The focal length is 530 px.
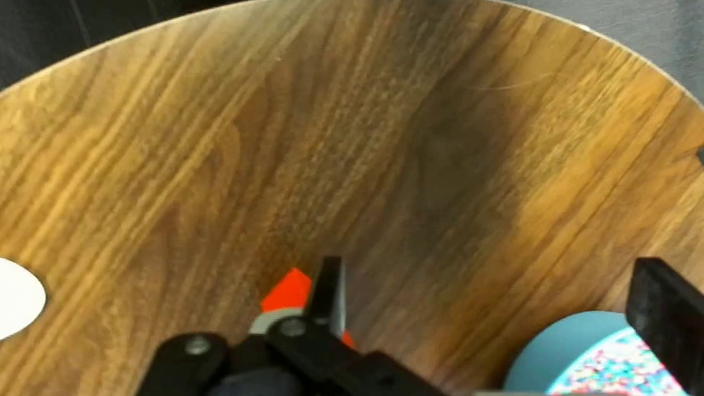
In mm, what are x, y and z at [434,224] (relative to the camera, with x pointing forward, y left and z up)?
(322, -51, -16)

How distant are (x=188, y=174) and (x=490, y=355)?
0.237 meters

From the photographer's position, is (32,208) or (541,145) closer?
(32,208)

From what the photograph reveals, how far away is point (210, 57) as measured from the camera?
0.262 m

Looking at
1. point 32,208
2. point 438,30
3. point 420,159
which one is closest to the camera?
point 32,208

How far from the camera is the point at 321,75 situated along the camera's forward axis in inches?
10.93

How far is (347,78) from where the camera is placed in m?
0.281

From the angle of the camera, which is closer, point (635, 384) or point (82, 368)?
point (82, 368)

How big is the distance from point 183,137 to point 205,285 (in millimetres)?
83

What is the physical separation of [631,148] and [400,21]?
0.182 metres

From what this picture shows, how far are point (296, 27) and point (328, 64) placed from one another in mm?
24

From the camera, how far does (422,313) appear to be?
340mm

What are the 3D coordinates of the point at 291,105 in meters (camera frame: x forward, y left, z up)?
(0.278, 0.031, 0.048)

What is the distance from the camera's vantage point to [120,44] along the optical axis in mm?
251

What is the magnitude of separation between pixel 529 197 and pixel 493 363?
124mm

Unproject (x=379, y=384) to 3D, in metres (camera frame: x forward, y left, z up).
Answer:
(0.089, -0.005, -0.032)

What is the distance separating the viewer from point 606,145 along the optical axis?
1.109 feet

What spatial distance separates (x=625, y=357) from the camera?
12.26 inches

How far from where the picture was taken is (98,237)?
27.4cm

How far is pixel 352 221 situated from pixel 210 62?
0.113 m

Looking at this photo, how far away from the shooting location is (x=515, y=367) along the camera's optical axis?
366 millimetres

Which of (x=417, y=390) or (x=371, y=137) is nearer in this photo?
(x=417, y=390)

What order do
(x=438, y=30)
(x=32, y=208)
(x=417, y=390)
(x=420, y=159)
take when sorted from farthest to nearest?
(x=420, y=159) → (x=438, y=30) → (x=32, y=208) → (x=417, y=390)
